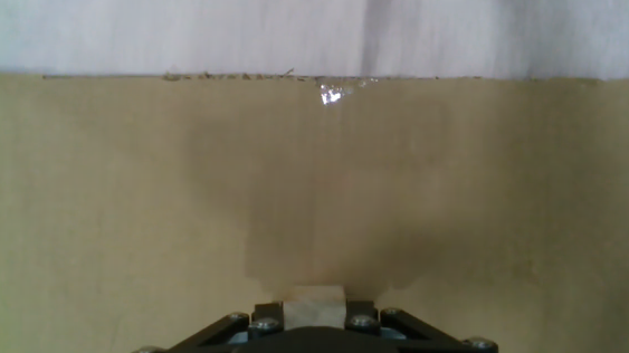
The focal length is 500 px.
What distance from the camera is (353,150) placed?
0.890 ft

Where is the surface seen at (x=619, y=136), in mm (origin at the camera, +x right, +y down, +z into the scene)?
(165, -22, 272)

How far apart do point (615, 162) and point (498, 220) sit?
7.1 centimetres

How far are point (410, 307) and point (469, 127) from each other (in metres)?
0.101

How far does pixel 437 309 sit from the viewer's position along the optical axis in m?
0.266

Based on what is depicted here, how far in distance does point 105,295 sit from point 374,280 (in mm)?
141

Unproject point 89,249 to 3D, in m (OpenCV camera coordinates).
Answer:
(-0.118, 0.038, 0.268)

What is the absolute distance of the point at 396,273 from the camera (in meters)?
0.268

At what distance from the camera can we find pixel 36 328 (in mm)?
267

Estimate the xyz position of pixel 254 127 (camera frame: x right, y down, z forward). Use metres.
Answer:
(-0.032, -0.026, 0.272)

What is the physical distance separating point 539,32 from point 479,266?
133 millimetres

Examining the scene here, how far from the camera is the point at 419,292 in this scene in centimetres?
26.7

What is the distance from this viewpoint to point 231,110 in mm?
272

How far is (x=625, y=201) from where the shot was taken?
0.270 metres

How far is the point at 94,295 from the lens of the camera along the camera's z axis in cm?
26.8

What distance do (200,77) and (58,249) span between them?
11.7 centimetres

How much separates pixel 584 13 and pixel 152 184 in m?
0.255

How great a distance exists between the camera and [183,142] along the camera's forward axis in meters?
0.271
